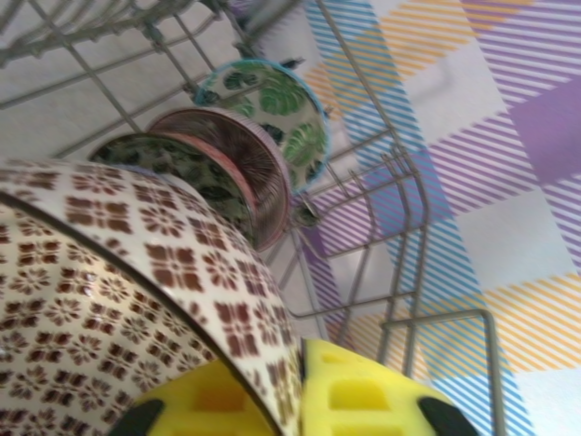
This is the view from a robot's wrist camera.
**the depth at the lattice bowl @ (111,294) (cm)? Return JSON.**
{"value_cm": 12.5}

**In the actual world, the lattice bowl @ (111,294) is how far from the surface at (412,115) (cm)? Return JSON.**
{"value_cm": 40.8}

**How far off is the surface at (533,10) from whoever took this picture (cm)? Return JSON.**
{"value_cm": 36.7}

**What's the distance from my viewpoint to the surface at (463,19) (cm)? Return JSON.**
{"value_cm": 40.6}

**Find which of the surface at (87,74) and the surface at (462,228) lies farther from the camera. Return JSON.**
{"value": "surface at (462,228)"}

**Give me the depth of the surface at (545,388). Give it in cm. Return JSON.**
{"value_cm": 37.0}

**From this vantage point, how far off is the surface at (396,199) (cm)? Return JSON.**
{"value_cm": 45.7}

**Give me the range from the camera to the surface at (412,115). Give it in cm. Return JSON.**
{"value_cm": 44.2}

